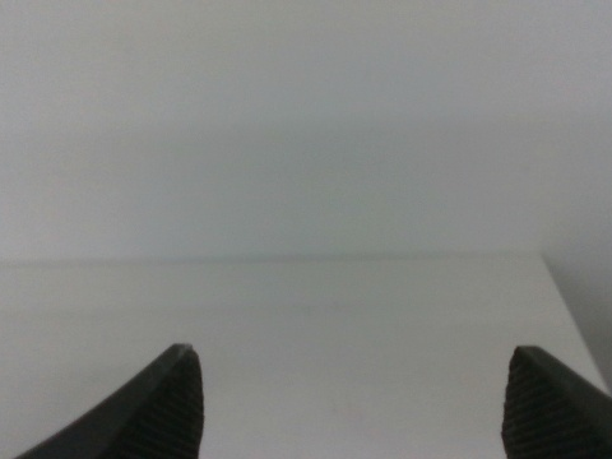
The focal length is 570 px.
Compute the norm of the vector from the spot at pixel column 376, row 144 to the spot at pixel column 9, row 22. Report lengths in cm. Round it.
Around 37 centimeters
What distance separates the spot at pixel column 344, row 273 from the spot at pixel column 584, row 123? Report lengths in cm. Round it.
Around 29 centimeters
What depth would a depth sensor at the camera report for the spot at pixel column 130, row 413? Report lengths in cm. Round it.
Around 9 centimeters
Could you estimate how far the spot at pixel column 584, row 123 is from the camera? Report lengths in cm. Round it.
Around 57 centimeters
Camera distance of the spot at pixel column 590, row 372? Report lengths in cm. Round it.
Around 49 centimeters
